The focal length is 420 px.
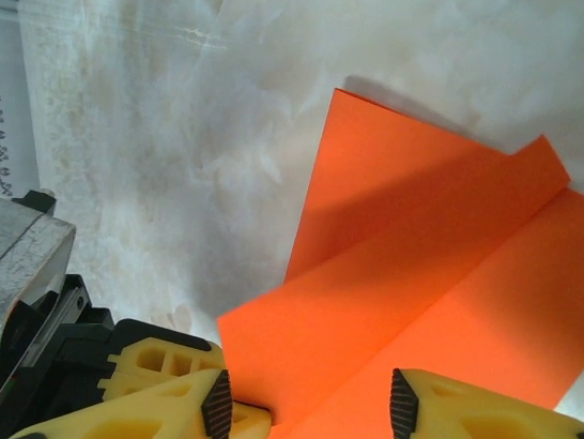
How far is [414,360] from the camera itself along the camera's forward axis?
125mm

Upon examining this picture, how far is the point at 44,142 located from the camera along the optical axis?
60.5 cm

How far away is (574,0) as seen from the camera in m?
0.086

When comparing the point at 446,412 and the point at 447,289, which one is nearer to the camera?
the point at 446,412

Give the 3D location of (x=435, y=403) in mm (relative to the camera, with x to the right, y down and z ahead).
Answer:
(25, 32, 71)

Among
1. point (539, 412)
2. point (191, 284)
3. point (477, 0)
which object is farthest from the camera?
point (191, 284)

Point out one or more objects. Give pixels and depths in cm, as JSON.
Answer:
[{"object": "orange paper", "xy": [448, 281], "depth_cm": 11.1}]

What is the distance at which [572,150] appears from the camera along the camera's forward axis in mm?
89

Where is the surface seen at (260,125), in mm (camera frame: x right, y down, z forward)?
(-13, -40, 181)

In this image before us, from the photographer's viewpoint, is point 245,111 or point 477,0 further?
point 245,111

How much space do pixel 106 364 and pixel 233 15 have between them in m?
0.154

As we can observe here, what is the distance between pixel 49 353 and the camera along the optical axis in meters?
0.154

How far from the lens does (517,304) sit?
0.100 meters

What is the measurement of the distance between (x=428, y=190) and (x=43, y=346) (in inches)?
6.14

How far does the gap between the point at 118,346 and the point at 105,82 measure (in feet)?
0.858

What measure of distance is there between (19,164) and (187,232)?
605 mm

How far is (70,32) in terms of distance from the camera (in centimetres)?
42.8

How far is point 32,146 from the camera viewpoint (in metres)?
0.718
